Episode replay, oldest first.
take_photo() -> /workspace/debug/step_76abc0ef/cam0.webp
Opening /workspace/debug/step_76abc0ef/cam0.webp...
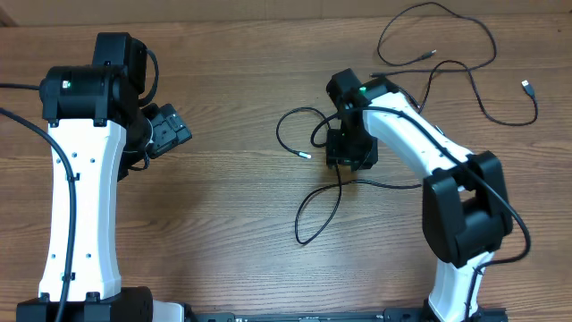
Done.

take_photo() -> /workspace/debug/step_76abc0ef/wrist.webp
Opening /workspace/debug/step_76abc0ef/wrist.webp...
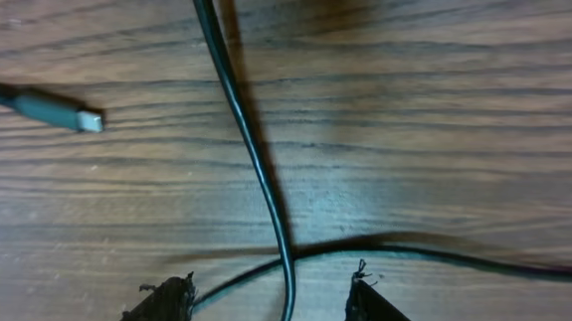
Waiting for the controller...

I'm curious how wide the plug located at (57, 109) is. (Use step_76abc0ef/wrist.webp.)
0.010 meters
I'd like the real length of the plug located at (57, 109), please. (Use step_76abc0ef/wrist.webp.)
0.032 meters
